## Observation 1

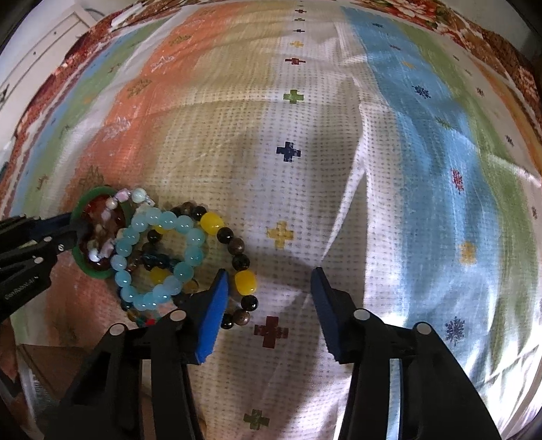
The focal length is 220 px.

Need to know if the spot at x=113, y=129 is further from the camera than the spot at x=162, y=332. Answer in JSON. {"result": true}
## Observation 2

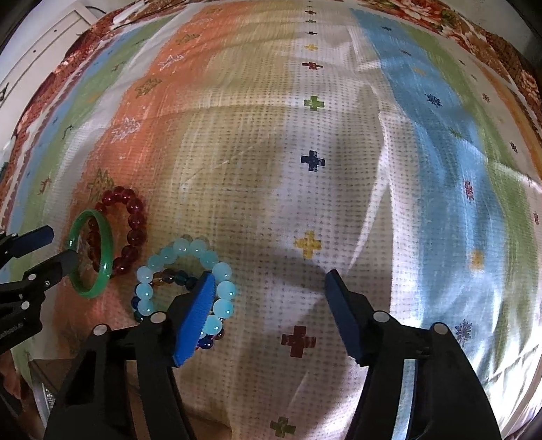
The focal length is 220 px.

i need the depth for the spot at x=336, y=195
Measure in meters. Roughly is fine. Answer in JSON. {"result_m": 0.13}
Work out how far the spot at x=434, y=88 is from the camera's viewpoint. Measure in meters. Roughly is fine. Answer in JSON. {"result_m": 0.17}
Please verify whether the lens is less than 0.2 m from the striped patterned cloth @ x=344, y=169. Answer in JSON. {"result": true}
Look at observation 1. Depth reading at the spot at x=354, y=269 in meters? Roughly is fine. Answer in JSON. {"result_m": 0.11}
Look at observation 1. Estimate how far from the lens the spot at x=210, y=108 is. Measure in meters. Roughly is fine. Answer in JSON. {"result_m": 0.16}
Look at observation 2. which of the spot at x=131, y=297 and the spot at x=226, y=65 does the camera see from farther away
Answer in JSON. {"result": "spot at x=226, y=65"}
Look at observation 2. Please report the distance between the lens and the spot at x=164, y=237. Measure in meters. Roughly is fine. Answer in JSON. {"result_m": 0.14}
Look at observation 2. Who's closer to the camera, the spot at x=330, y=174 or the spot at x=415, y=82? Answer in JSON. {"result": "spot at x=330, y=174"}
